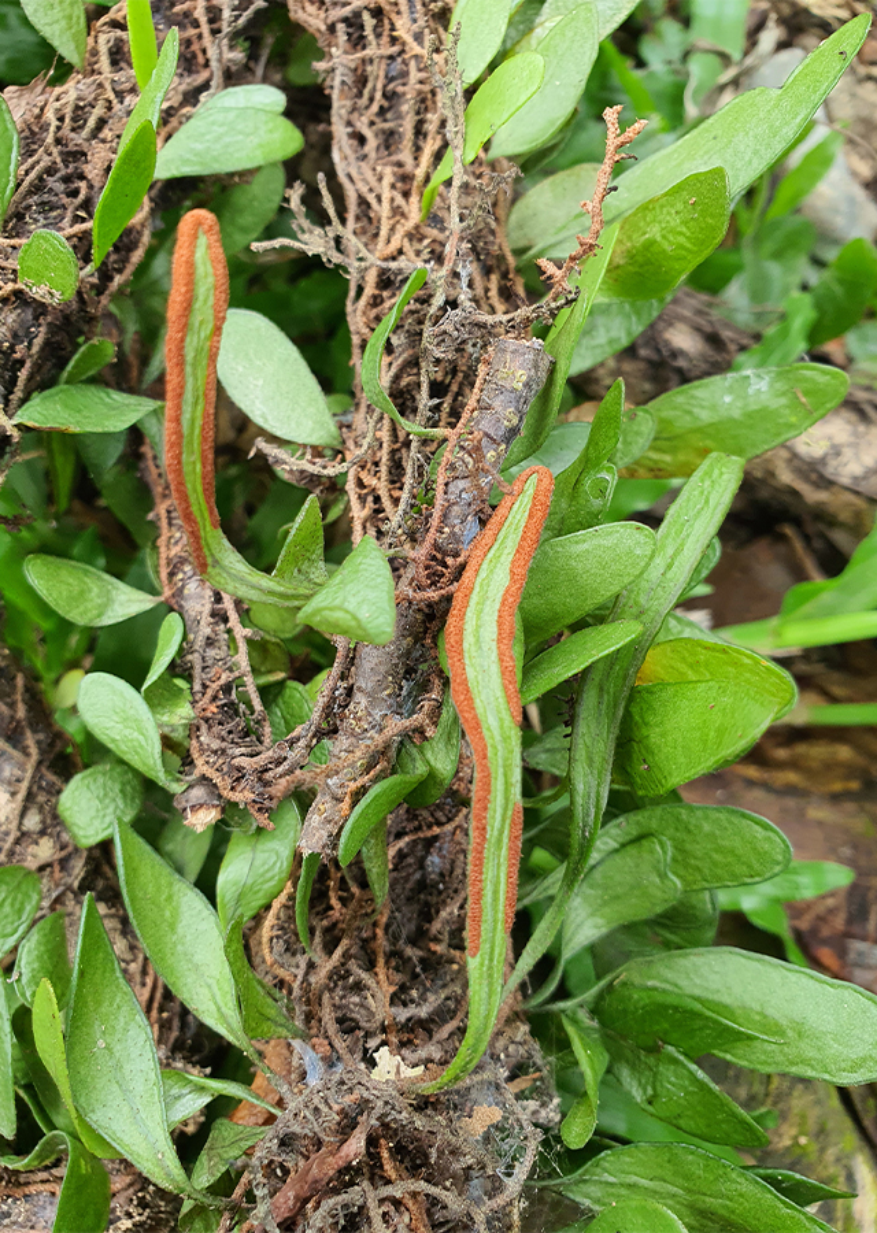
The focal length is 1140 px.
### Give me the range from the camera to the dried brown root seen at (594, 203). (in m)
0.16 m.

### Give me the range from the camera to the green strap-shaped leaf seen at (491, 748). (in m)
0.13 m.

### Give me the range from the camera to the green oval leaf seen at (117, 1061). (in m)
0.16 m.

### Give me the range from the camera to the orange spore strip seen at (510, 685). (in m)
0.13 m.

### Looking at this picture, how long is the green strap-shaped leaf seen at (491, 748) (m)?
0.07 m.

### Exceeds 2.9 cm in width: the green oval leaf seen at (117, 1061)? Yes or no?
No.

